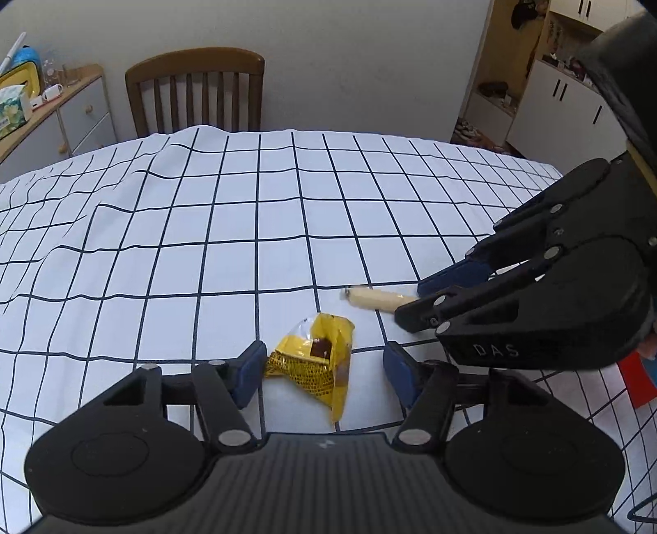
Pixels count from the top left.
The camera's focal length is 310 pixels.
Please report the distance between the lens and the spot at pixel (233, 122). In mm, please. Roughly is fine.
830 mm

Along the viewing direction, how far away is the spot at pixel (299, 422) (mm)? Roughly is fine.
148 mm

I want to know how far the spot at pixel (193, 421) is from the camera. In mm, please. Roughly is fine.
137 mm

